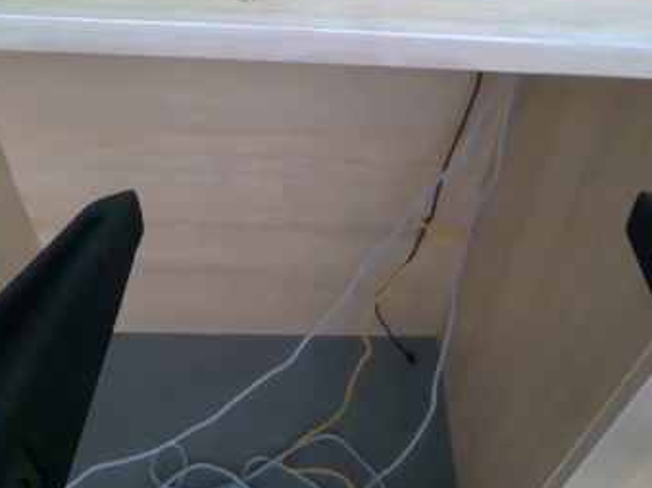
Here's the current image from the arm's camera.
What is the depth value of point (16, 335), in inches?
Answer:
3.6
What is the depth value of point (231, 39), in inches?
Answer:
11.9
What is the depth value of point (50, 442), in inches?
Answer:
3.6
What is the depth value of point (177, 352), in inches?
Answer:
47.4
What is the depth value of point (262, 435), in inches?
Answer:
44.0
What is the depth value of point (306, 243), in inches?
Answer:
41.8
